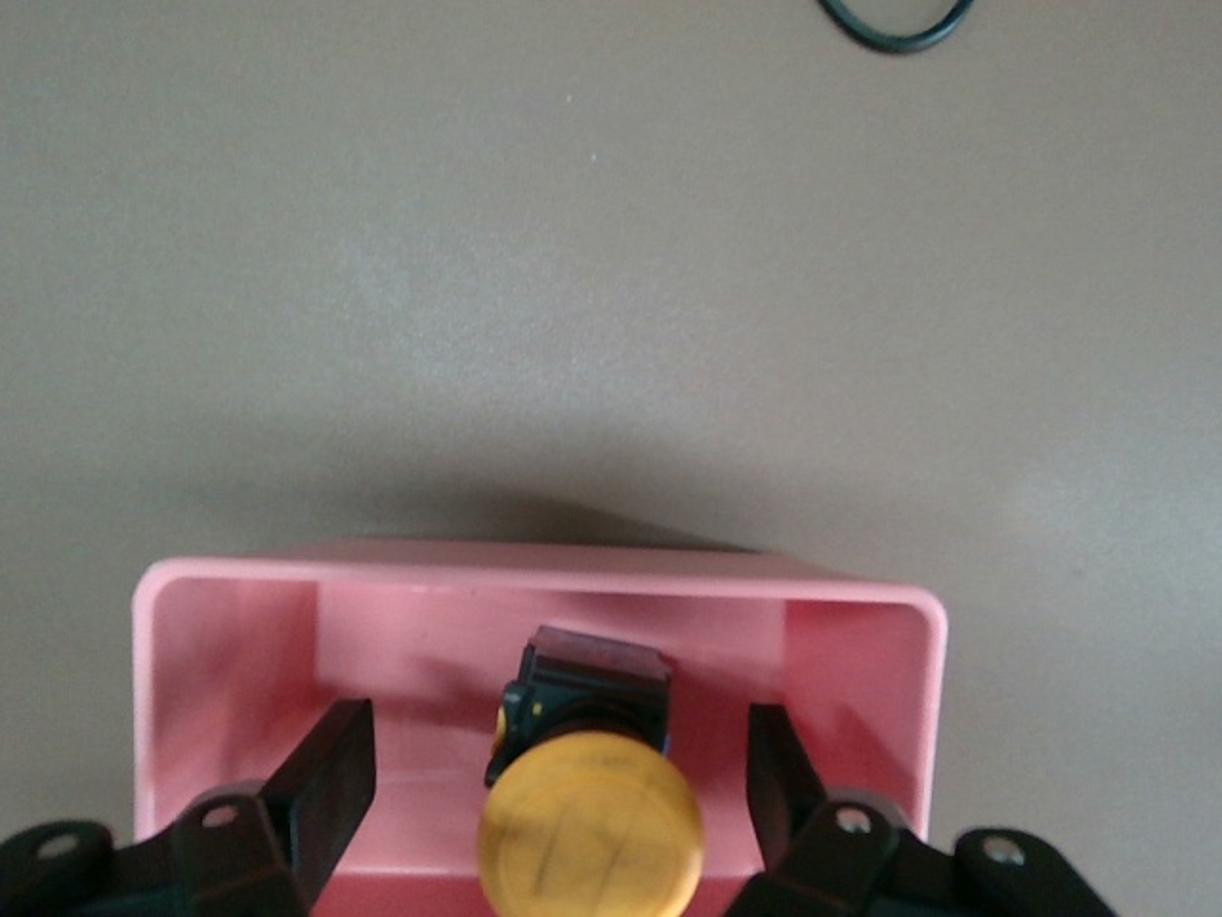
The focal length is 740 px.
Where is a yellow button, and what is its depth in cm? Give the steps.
Position in the image: (592, 831)
Edge pixels: (480, 824), (701, 824)
Span in the image = 701 - 480 = 221 px
Real span: about 3.7 cm
Depth = focal length * real span / span in the image = 740 * 3.7 / 221 = 12.4 cm
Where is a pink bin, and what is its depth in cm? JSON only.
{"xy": [413, 625], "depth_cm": 19.7}
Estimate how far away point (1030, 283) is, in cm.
20.6
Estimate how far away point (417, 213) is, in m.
0.19
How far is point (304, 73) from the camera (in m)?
0.19
